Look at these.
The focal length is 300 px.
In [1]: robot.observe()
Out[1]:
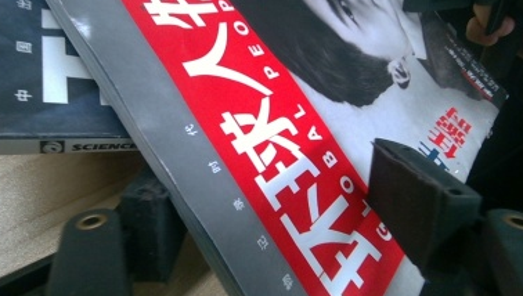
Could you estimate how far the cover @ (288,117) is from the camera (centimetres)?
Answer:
10.3 cm
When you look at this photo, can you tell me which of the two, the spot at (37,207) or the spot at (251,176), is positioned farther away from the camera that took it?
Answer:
The spot at (37,207)
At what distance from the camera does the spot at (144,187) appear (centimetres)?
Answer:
6.5 cm
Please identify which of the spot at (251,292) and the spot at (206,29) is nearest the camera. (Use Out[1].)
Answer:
The spot at (251,292)
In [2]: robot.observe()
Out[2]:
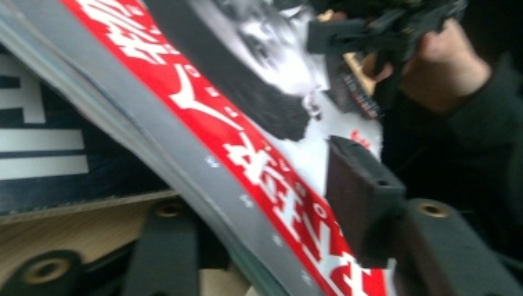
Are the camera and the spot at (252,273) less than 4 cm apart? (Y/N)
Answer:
N
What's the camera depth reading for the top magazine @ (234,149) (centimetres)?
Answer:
9.6 cm
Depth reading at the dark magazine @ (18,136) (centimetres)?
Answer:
7.8 cm
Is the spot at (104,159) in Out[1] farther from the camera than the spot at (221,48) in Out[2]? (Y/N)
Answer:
N
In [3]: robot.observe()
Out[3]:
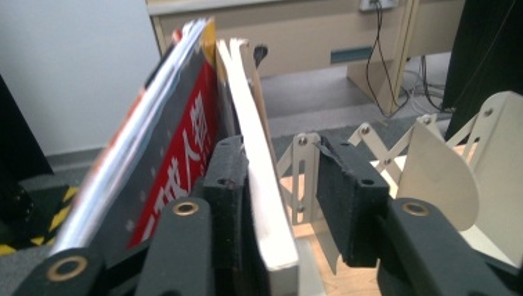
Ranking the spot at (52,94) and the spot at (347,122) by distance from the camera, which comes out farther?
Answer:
The spot at (347,122)
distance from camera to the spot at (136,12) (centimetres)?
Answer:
121.3 cm
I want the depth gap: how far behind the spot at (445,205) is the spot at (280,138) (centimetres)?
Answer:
134.1 cm
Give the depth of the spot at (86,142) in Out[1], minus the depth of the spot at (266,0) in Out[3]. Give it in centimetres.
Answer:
-121.4 cm
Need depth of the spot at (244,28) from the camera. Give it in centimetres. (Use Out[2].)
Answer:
17.4 cm
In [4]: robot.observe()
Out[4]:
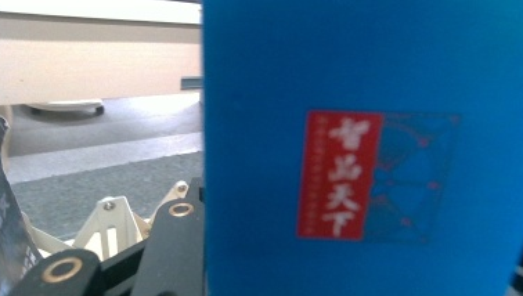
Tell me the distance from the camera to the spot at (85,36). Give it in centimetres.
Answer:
116.5 cm
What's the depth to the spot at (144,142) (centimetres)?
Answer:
169.1 cm
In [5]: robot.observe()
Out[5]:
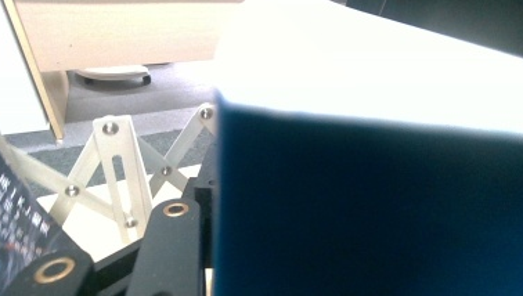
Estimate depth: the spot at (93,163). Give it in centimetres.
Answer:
21.1 cm
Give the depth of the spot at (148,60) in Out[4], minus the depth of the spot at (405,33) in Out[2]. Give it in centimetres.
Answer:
115.2 cm
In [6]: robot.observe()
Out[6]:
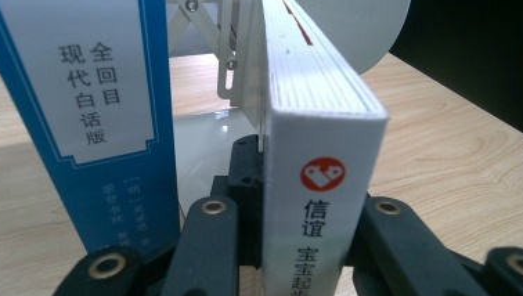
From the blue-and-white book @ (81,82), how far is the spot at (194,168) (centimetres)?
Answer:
17.6 cm
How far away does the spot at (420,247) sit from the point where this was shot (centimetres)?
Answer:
6.0 cm
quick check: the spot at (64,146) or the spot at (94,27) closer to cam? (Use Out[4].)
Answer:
The spot at (94,27)
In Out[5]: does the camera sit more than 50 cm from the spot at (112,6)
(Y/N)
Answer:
Y
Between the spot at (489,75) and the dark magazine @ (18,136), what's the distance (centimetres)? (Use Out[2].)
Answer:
37.7 cm
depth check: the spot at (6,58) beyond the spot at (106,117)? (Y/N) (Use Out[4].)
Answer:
N
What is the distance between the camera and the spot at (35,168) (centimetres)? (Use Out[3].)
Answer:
143.1 cm
